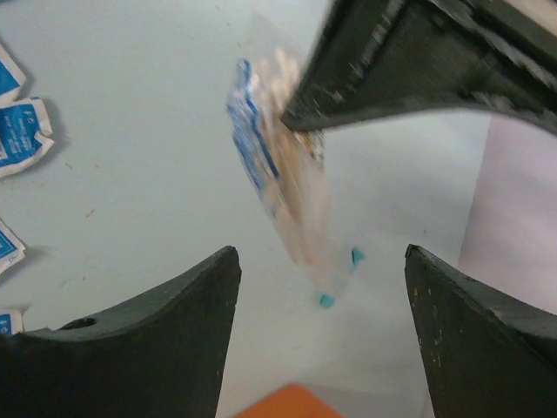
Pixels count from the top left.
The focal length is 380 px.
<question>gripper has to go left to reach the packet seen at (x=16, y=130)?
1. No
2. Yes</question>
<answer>2</answer>
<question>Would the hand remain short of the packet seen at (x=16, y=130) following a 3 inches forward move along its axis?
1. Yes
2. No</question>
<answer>1</answer>
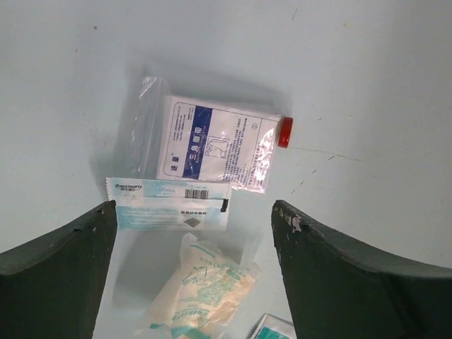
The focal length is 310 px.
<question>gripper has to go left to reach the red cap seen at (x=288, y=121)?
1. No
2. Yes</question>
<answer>1</answer>
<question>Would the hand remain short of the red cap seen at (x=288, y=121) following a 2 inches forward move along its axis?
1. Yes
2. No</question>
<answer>1</answer>
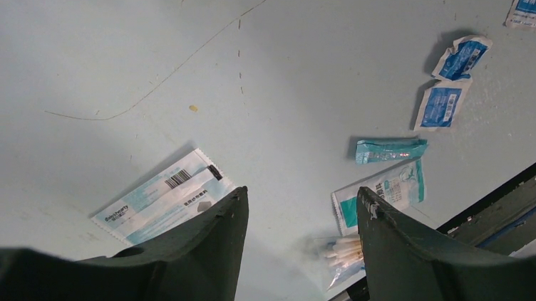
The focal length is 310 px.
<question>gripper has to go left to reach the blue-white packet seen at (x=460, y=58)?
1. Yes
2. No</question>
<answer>2</answer>
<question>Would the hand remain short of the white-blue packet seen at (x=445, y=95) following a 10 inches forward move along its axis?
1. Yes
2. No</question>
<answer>2</answer>
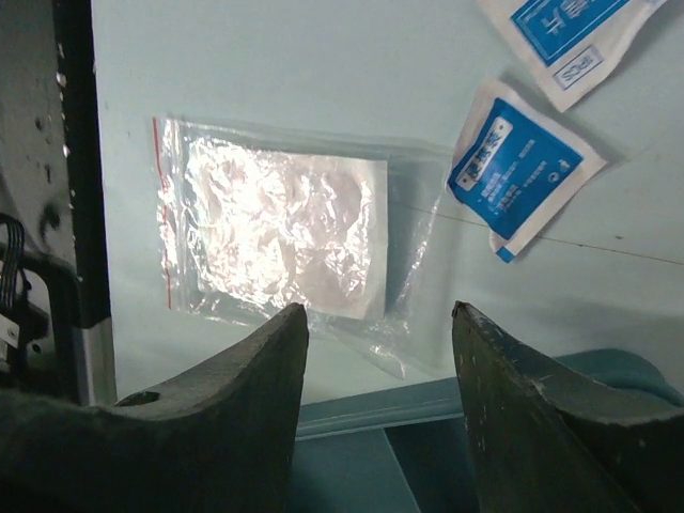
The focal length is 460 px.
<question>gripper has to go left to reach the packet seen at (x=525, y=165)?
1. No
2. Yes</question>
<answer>1</answer>
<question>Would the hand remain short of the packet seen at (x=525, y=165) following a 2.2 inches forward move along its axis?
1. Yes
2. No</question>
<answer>2</answer>
